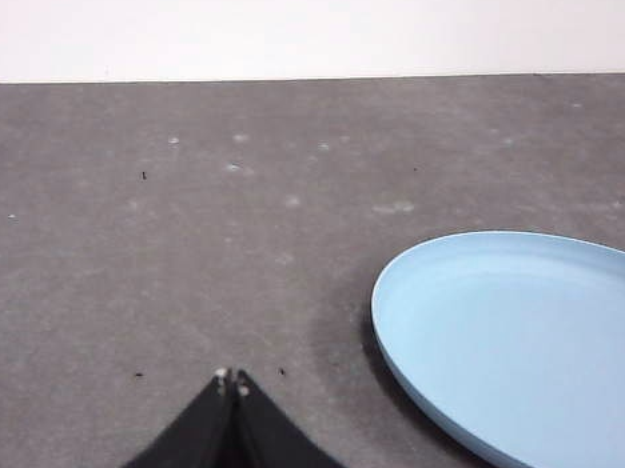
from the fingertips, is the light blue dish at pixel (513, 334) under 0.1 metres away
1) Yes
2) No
2)
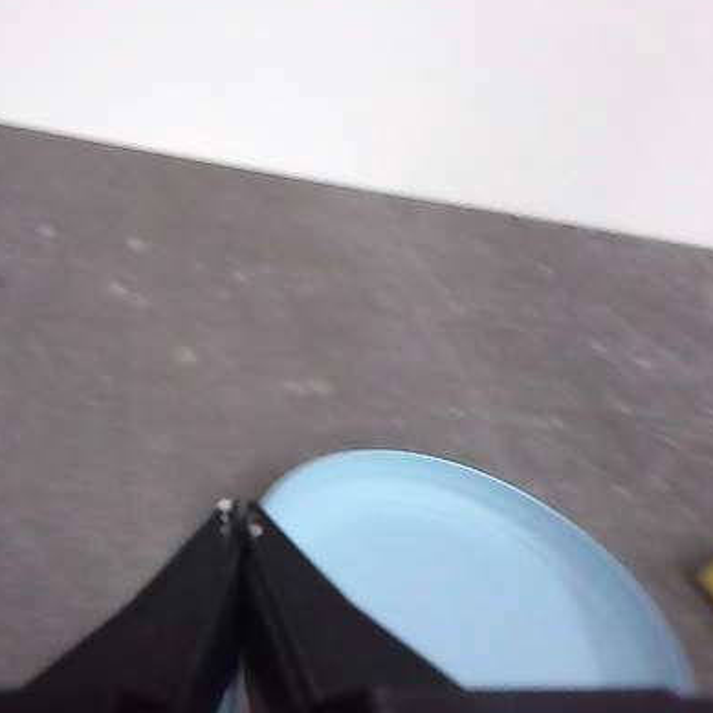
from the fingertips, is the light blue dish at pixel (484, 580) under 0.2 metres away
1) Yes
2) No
2)
